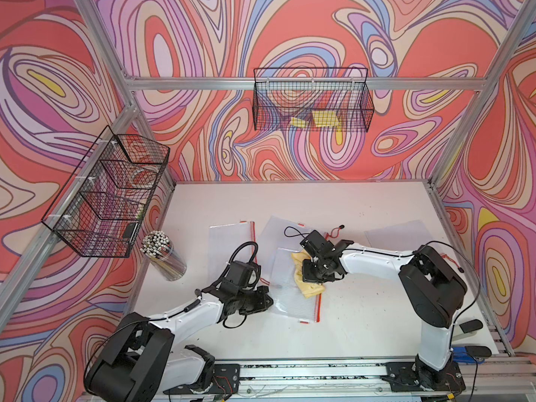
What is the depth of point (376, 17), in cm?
80.2
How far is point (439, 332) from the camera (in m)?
0.541
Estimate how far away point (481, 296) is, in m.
0.945
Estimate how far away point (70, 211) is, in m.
0.655
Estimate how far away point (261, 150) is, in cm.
114.4
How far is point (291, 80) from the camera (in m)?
0.894
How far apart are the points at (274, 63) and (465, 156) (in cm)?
78.8
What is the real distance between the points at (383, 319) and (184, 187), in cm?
96.6
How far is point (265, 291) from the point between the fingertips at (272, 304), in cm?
10.4
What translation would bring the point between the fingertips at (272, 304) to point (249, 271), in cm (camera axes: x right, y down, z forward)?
-5.4, -13.4, -13.5
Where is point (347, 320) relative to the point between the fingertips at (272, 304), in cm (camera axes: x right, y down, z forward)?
23.5, 4.7, -1.3
